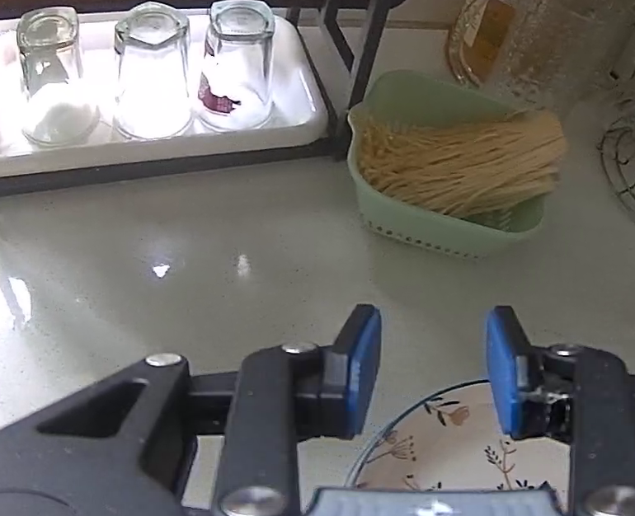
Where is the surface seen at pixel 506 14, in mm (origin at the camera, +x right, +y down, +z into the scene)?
(149, -197, 455)

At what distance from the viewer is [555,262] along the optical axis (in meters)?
0.452

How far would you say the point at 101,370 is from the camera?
34.7 cm

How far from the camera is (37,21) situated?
0.382 meters

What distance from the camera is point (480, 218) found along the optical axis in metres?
0.428

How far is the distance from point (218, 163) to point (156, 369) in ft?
1.179

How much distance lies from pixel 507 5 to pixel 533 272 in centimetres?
21.7

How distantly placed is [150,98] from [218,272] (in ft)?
0.486

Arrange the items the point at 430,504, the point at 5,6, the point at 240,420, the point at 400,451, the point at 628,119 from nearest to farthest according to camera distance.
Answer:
the point at 430,504 → the point at 240,420 → the point at 400,451 → the point at 5,6 → the point at 628,119

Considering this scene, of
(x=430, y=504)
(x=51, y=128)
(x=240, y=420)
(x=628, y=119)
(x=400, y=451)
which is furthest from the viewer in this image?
(x=628, y=119)

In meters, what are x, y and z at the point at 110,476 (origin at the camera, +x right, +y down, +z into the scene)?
(-0.026, 0.027, 0.070)

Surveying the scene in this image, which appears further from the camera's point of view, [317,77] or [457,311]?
[317,77]

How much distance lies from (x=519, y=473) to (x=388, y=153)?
0.732 ft

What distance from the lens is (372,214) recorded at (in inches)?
16.03

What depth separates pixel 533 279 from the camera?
1.442 feet

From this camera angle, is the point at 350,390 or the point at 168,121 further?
the point at 168,121

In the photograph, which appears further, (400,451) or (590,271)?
(590,271)

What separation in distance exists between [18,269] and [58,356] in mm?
69

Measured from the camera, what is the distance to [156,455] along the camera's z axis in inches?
3.21

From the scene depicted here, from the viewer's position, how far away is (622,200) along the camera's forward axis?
19.73 inches

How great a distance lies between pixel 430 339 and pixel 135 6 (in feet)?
1.021

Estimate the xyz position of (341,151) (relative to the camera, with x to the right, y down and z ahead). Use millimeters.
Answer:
(18, -81, 468)

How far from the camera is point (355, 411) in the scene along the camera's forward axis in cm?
10.4
